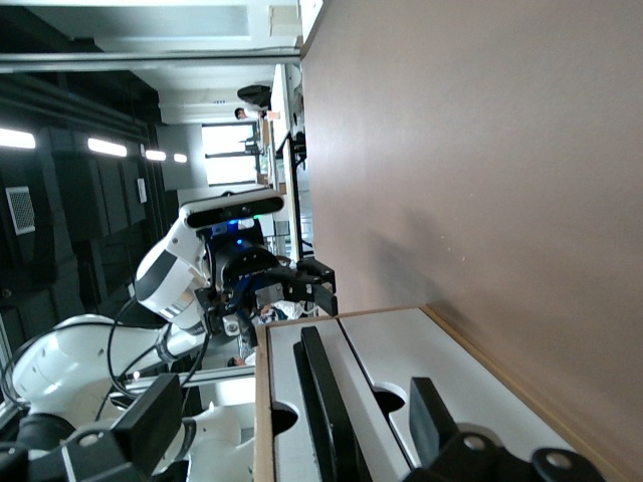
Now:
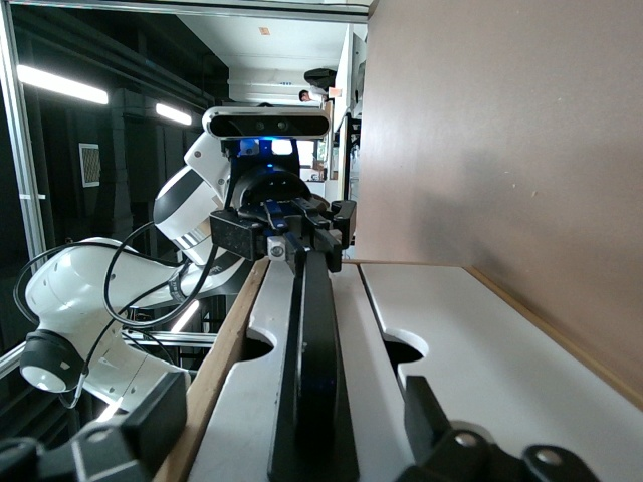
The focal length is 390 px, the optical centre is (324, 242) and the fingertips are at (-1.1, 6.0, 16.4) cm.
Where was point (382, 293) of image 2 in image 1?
[363, 346]
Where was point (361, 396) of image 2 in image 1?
[368, 445]
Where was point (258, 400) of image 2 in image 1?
[302, 462]
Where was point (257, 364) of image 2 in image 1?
[291, 432]
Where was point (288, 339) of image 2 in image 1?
[306, 406]
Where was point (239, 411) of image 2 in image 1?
[293, 473]
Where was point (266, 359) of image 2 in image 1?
[296, 427]
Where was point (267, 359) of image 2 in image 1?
[297, 427]
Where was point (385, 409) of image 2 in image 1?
[385, 455]
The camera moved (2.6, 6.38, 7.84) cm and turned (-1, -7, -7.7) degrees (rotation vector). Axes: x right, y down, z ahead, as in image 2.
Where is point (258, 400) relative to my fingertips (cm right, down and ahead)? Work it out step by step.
Same point in image 1: (302, 462)
Lens distortion: small
Corrected for the turn = (302, 462) rotated by (1, 7, 7.7) degrees = (321, 451)
Disparity in x = 321 - 258 = 63 px
Pixels from centre = 321 - 324 = -3 px
Depth = (focal length · move right - pixels from centre · move ahead) / disparity = (390 · 2.6 - (-3) · 7.84) / 63 = (1014 - (-23.52)) / 63 = 1037.52 / 63 = 16.5 cm
Right of the camera = (x - centre x) · depth / focal length = (258 - 324) · 16.5 / 390 = -2.8 cm
Down from the camera = (y - centre y) · depth / focal length = (400 - 242) · 16.5 / 390 = 6.7 cm
Offset = (right, down, depth) - fingertips = (-2.8, 6.7, 16.5) - (-1.1, 6.0, 16.4) = (-1.7, 0.7, 0.1) cm
Between the fingers? yes
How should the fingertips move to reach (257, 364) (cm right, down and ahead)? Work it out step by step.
Same point in image 1: (291, 432)
Lens distortion: small
Corrected for the turn = (291, 432) rotated by (1, 7, 7.7) degrees = (314, 420)
Disparity in x = 314 - 257 = 57 px
Pixels from centre = 314 - 324 = -10 px
Depth = (focal length · move right - pixels from centre · move ahead) / disparity = (390 · 2.6 - (-10) · 7.84) / 57 = (1014 - (-78.4)) / 57 = 1092.4 / 57 = 19.2 cm
Right of the camera = (x - centre x) · depth / focal length = (257 - 324) · 19.2 / 390 = -3.3 cm
Down from the camera = (y - centre y) · depth / focal length = (364 - 242) · 19.2 / 390 = 6.0 cm
Offset = (right, down, depth) - fingertips = (-3.3, 6.0, 19.2) - (-1.1, 6.0, 16.4) = (-2.2, 0.0, 2.8) cm
Between the fingers? no
